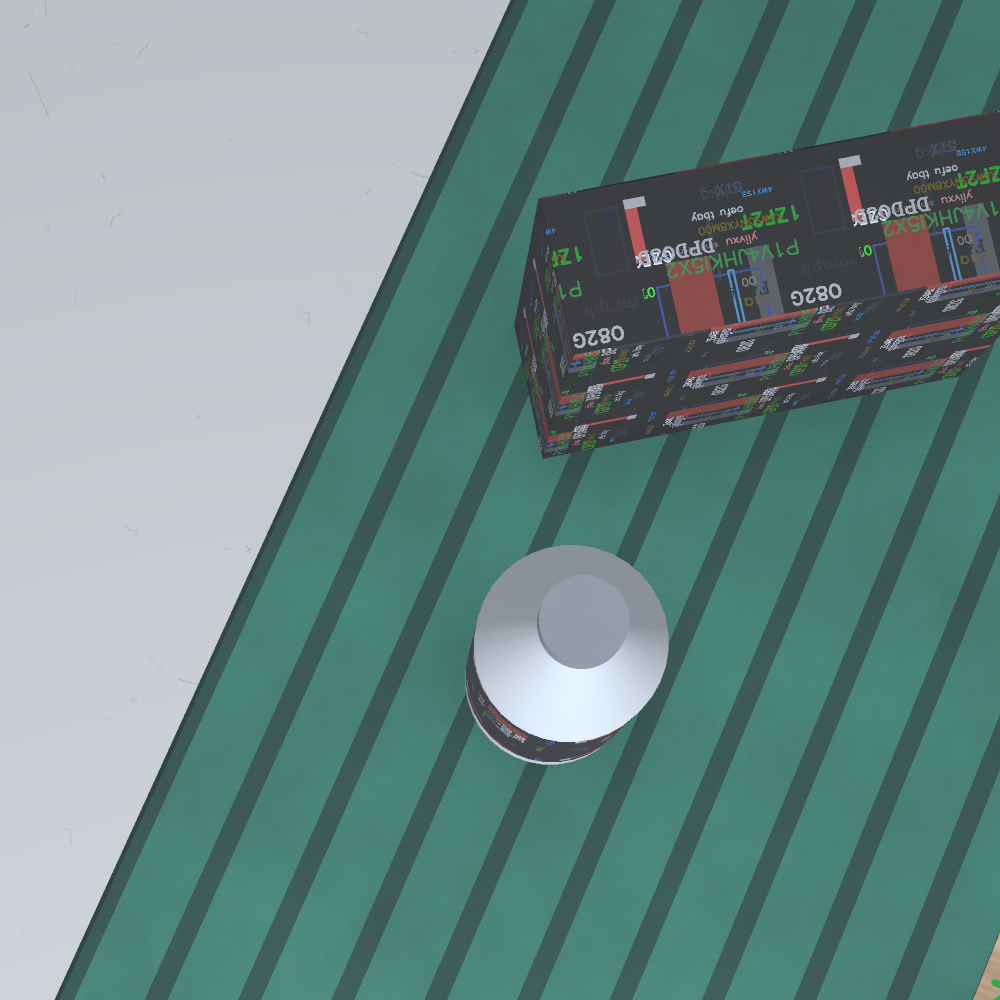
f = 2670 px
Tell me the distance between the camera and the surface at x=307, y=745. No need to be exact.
1075 millimetres

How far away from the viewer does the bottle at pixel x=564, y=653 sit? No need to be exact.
882 millimetres

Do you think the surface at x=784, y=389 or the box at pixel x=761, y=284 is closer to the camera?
The box at pixel x=761, y=284

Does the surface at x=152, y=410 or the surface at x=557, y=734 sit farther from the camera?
The surface at x=152, y=410

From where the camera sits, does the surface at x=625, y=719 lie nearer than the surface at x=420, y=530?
Yep

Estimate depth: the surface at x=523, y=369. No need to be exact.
1104 millimetres

